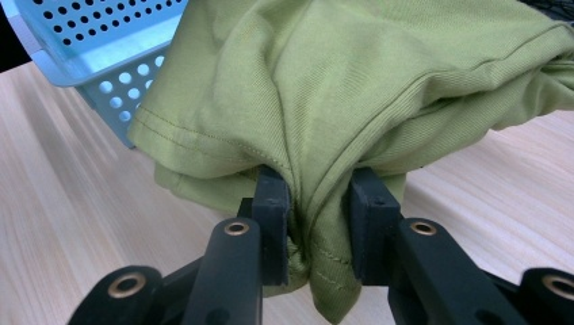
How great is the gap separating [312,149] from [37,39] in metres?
0.278

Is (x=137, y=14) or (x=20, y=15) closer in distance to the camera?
(x=20, y=15)

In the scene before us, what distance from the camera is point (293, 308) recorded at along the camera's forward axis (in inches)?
7.38

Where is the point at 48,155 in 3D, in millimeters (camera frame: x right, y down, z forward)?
(-222, -7, 272)

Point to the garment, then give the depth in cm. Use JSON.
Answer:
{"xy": [339, 87], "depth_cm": 9.2}

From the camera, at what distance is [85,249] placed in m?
0.216

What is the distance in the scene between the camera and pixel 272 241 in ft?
0.246

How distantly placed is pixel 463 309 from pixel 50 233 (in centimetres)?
27.7

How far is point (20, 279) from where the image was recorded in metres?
0.205

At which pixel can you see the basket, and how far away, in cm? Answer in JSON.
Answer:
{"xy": [102, 46], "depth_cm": 37.7}

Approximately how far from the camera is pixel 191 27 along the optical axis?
14.0 cm

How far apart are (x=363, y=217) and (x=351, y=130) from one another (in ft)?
0.080

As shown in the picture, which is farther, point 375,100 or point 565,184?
point 565,184

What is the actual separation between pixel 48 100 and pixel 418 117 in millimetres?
382

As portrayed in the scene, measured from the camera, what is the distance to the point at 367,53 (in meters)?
0.100

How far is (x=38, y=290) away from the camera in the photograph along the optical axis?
0.656 feet

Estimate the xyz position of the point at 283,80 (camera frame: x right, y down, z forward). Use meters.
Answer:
(-0.001, -0.027, 0.096)

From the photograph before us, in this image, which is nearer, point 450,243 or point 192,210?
point 450,243

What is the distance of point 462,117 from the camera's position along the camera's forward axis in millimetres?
87
